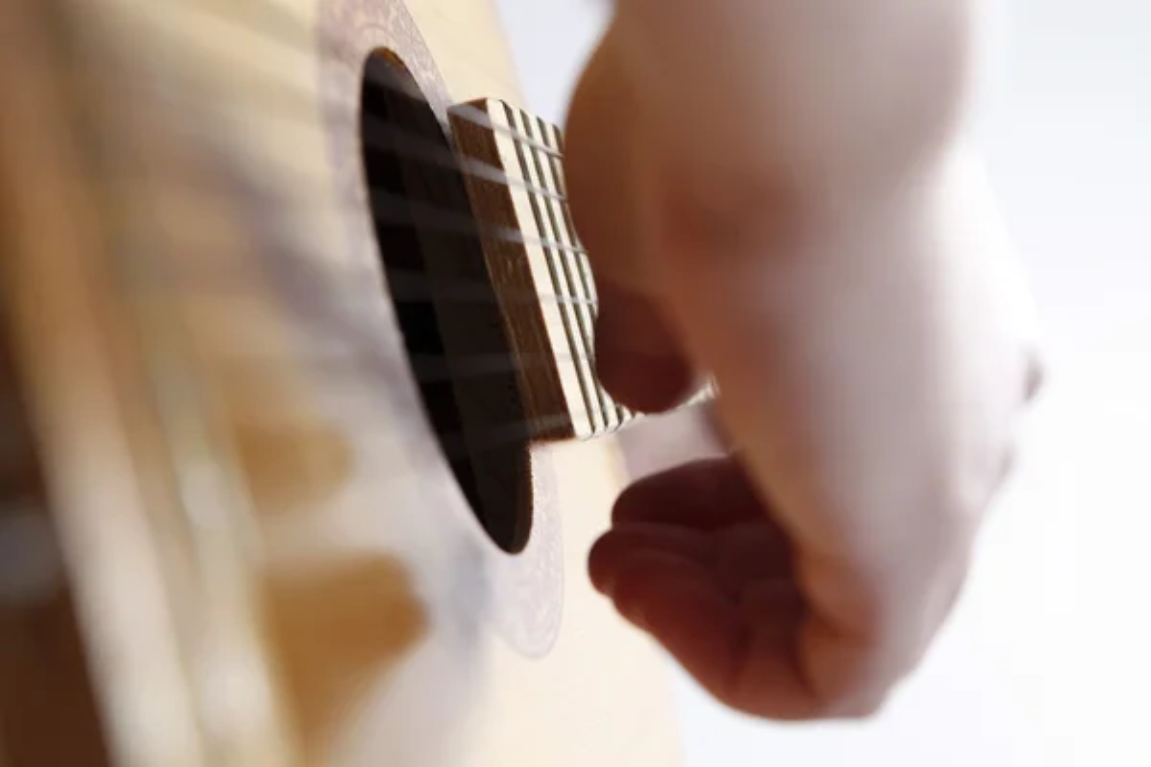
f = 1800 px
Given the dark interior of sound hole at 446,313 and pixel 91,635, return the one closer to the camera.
pixel 91,635
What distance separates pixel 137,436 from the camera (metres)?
0.19 metres
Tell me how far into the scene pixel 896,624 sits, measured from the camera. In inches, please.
9 inches
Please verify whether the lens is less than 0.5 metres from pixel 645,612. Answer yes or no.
yes
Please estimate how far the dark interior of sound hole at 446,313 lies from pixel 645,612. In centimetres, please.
7 centimetres
